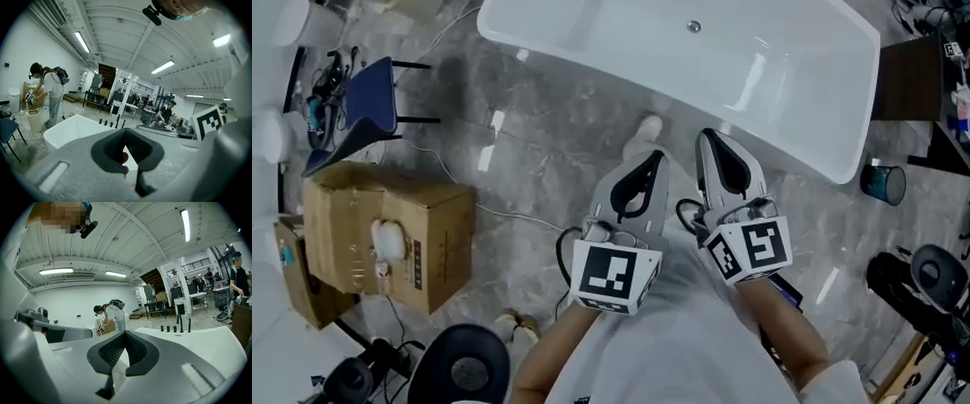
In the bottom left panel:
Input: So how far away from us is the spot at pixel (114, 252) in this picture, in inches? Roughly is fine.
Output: 64 in
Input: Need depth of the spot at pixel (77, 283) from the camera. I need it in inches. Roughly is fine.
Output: 81 in
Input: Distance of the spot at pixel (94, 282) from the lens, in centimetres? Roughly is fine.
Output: 264 cm
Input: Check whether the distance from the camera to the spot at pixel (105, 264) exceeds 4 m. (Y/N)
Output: N
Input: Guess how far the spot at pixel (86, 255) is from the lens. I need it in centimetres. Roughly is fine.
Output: 137 cm
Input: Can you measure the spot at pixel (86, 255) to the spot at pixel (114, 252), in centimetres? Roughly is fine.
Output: 92 cm
